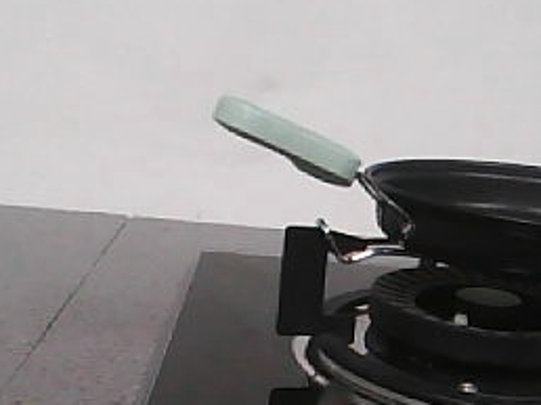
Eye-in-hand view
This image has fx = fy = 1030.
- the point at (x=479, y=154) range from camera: 0.732 m
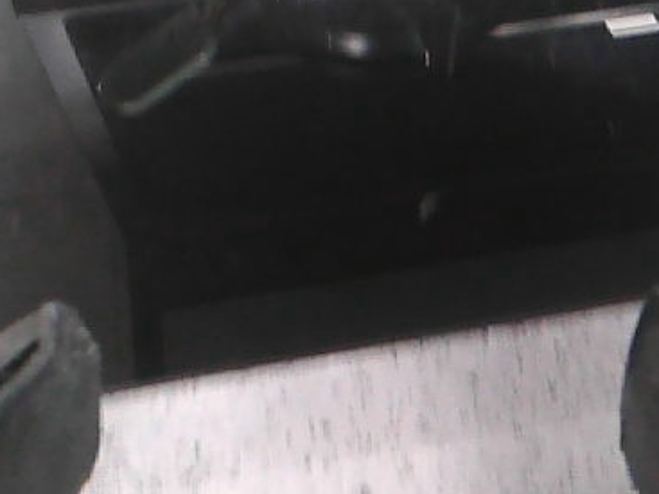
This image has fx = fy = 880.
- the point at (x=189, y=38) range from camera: 0.333 m
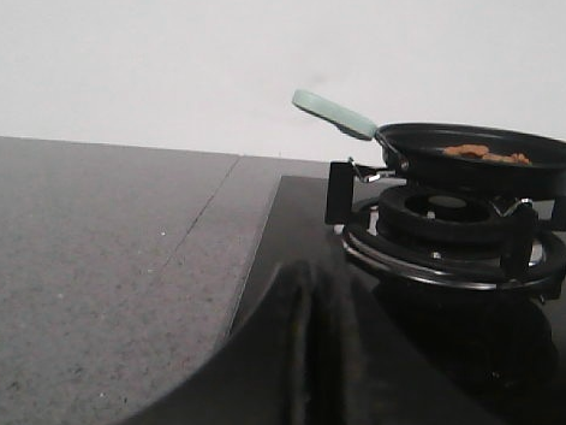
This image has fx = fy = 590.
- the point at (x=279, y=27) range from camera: 0.698 m
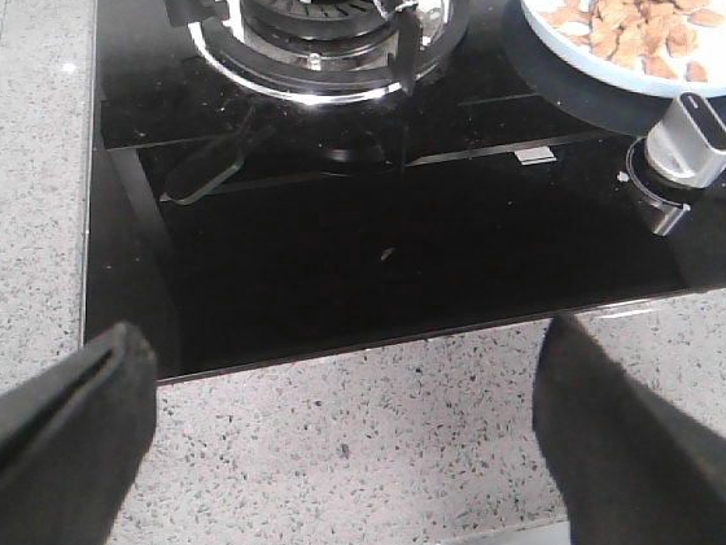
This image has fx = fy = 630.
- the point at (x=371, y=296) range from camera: 0.309 m
